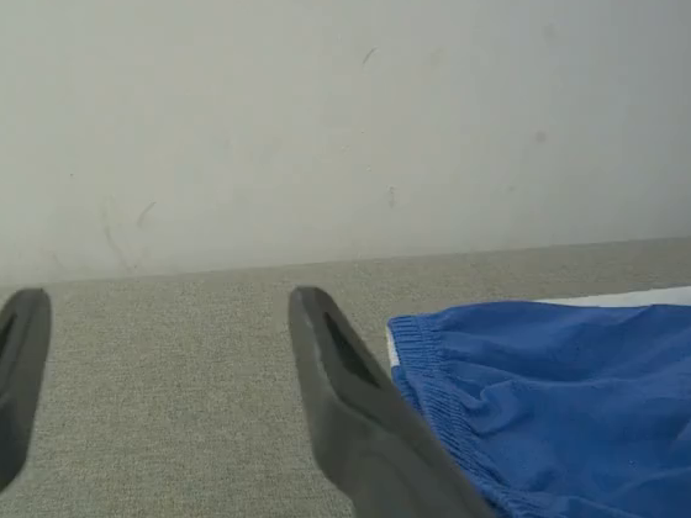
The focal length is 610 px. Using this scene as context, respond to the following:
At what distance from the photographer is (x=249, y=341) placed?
0.35 m

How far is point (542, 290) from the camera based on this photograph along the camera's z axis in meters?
0.40

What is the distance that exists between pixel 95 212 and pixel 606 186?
1.570ft

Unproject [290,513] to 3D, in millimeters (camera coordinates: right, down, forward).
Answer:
(-22, 99, 247)

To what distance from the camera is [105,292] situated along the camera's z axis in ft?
1.31

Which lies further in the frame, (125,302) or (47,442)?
(125,302)

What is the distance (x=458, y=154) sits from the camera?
1.916 ft

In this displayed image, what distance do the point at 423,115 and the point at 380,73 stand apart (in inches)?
2.23

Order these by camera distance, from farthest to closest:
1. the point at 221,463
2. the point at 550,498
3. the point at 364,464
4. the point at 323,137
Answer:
the point at 323,137 → the point at 221,463 → the point at 550,498 → the point at 364,464

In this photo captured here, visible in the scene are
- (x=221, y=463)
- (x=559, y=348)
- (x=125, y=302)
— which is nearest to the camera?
(x=221, y=463)

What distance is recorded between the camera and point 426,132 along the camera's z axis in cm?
56.6

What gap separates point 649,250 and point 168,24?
1.250ft

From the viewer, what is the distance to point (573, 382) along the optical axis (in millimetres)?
294

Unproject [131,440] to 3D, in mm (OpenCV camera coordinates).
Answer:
(-98, 85, 274)

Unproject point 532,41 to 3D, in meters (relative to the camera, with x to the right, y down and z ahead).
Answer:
(0.152, -0.182, 0.542)

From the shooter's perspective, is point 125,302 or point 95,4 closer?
point 125,302

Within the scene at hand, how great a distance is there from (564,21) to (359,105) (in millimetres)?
175

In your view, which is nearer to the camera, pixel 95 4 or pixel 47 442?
pixel 47 442

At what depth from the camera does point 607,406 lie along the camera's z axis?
0.863ft

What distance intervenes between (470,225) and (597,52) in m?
0.18

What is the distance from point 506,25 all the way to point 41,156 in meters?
0.41

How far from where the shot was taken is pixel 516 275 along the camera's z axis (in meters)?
0.42

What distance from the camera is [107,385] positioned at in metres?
0.31
